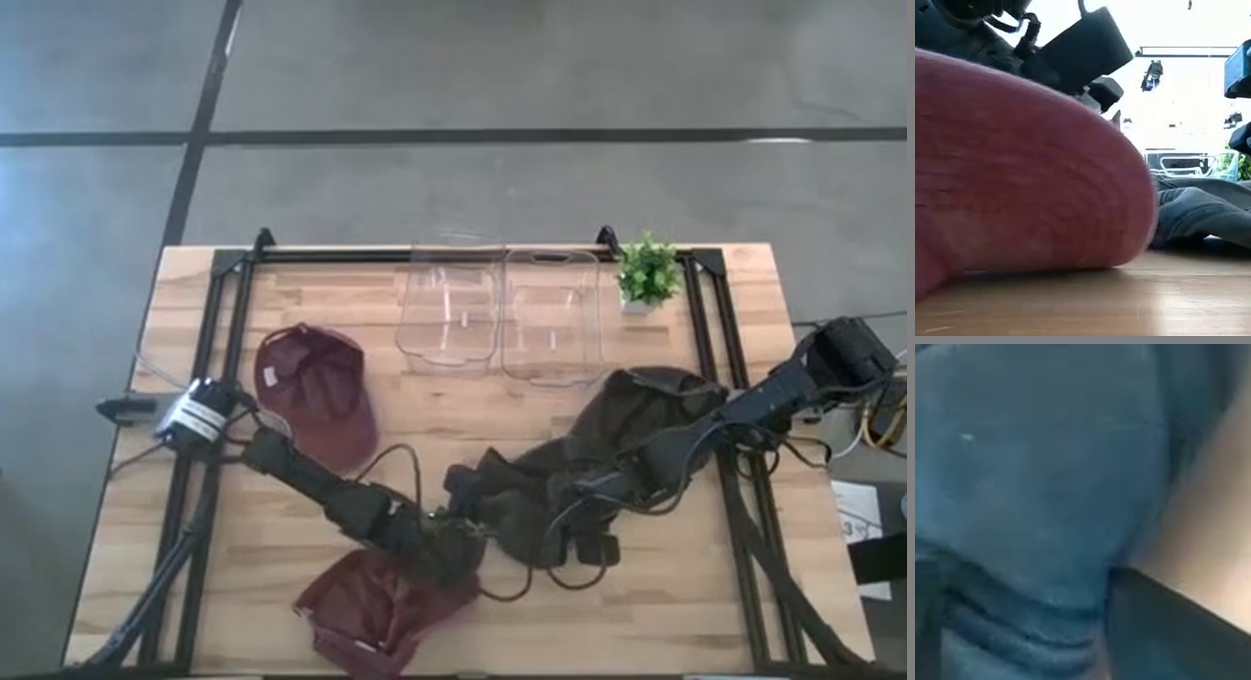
Where along the depth axis is the spot at (x=1224, y=370), counting from the camera?
(1) 12 cm
(2) 7 cm
(3) 4 cm
(1)
what is distance of the spot at (x=1161, y=467) to the camera
(1) 12 cm
(2) 21 cm
(1)
Could you check if the spot at (x=1233, y=542) is closer to the camera than 20 cm?
(1) No
(2) Yes
(2)
The spot at (x=1057, y=646): less than 7 cm from camera?
(1) No
(2) Yes
(1)
What's the camera's distance to the spot at (x=1219, y=477)?
(1) 9 cm
(2) 6 cm
(3) 12 cm
(4) 17 cm
(3)
Estimate how far from the lens the spot at (x=1092, y=565) is.
(1) 35 cm
(2) 20 cm
(3) 7 cm
(4) 12 cm
(4)
How far into the scene is the spot at (x=1122, y=567), counting from the camera?
(1) 25 cm
(2) 5 cm
(3) 54 cm
(4) 11 cm
(4)
Estimate how far the spot at (x=1224, y=370) lies from the spot at (x=1092, y=565) in the physical scene.
(1) 13 cm
(2) 4 cm
(3) 7 cm
(2)
